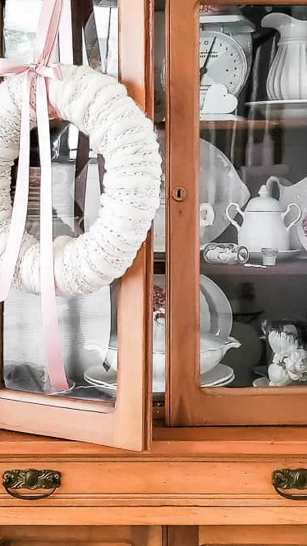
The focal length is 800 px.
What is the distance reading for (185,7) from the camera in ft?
4.73

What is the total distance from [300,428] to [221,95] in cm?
64

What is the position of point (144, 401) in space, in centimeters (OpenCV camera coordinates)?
(-2, 21, 135)

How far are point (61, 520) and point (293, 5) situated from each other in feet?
3.38

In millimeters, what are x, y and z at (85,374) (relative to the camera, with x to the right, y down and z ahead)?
(-123, 185, 1460)

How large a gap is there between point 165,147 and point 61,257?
292 millimetres

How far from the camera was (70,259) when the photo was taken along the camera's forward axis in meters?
1.35

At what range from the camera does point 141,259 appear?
4.40ft

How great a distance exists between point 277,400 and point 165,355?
0.74 feet

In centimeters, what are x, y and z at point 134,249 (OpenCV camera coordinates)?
(-3, -4, 131)

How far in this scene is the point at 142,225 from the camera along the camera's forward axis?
130 cm

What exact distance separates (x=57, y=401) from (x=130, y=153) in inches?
18.4

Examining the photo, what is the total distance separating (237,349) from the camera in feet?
5.04

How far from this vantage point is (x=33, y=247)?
54.9 inches

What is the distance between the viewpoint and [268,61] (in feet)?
4.96

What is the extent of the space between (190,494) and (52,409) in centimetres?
29

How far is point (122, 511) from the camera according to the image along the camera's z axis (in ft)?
4.72

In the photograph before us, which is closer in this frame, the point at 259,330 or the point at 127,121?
the point at 127,121

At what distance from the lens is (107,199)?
52.1 inches
